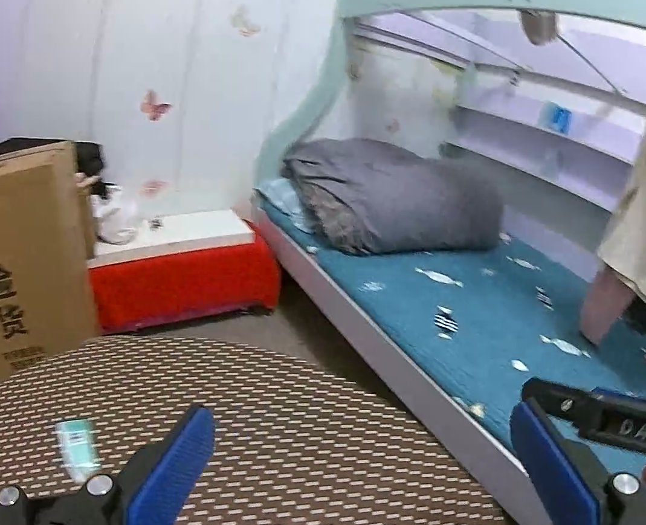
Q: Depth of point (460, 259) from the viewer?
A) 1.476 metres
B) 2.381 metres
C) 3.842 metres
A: A) 1.476 metres
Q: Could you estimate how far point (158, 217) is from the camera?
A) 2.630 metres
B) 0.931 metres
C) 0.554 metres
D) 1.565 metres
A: D) 1.565 metres
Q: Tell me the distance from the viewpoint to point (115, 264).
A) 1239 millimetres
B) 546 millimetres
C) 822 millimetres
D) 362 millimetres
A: A) 1239 millimetres
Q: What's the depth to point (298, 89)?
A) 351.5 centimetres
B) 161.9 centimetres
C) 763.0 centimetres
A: B) 161.9 centimetres
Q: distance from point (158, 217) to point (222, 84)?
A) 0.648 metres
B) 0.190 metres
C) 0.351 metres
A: A) 0.648 metres
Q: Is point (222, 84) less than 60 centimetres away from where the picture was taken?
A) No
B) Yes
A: A) No
